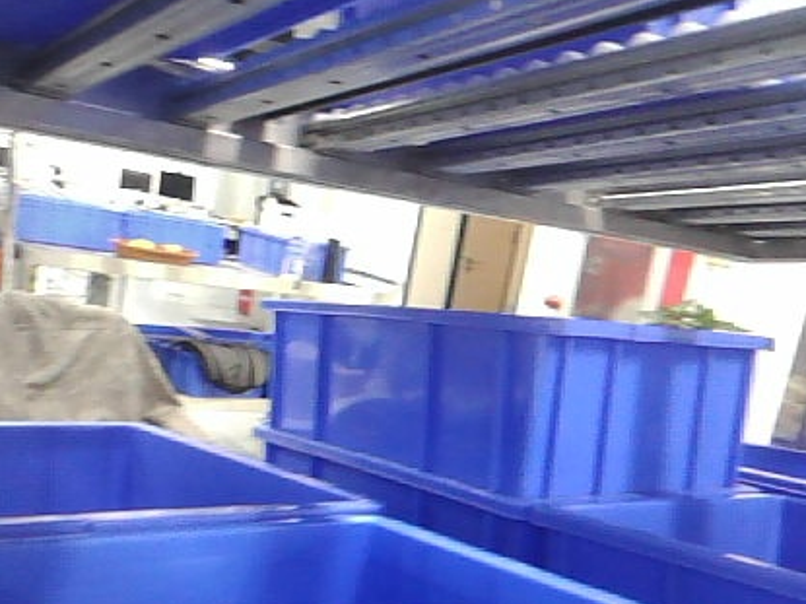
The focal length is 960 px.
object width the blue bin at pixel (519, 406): 150 millimeters
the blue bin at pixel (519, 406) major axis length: 489 millimeters
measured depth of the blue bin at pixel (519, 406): 790 millimeters
